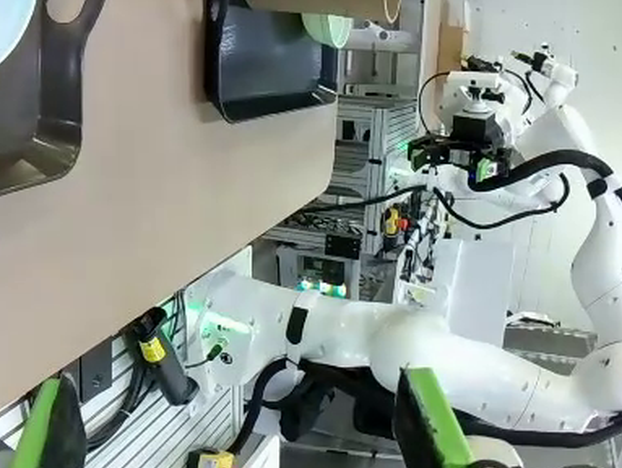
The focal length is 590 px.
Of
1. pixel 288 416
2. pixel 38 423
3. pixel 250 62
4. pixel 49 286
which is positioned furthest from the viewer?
pixel 288 416

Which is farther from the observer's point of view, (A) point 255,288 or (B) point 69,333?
(A) point 255,288

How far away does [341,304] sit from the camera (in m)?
0.923

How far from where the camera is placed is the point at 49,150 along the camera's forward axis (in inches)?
14.28

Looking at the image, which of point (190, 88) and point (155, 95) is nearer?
point (155, 95)

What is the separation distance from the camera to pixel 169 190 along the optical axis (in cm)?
54.1

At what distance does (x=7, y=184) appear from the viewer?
31.6cm

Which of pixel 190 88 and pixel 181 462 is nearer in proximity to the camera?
pixel 190 88

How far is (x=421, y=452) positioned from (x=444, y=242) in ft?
8.487

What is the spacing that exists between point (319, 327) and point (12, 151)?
0.623 metres

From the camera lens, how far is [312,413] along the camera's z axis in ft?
8.111

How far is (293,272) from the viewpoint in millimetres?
3490

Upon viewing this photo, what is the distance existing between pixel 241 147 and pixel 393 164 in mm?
1891

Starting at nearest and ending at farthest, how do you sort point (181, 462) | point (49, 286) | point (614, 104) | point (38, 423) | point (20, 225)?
1. point (38, 423)
2. point (20, 225)
3. point (49, 286)
4. point (181, 462)
5. point (614, 104)

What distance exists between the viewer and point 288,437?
7.908ft

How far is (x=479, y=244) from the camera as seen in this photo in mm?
2581

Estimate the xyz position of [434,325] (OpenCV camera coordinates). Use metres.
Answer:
(0.185, 0.137, 0.862)

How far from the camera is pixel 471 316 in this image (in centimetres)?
250.0

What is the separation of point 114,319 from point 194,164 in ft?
0.583

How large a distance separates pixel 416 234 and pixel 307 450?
6.881ft

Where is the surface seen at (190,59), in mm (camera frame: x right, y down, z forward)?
(-114, -166, 536)

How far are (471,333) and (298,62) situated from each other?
6.396 feet

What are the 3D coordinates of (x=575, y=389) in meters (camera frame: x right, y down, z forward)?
(0.410, 0.240, 0.829)
